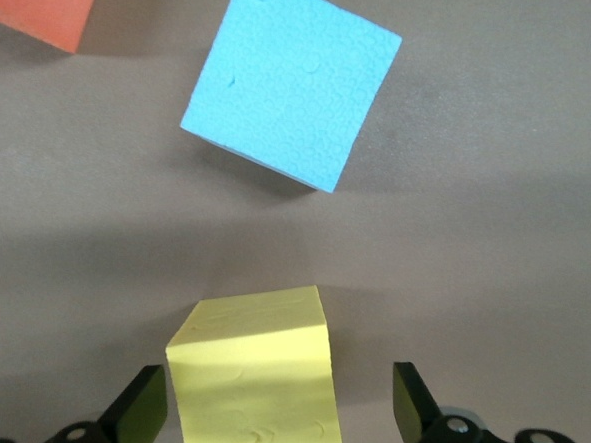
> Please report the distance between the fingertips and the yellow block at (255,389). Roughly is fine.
1 inch
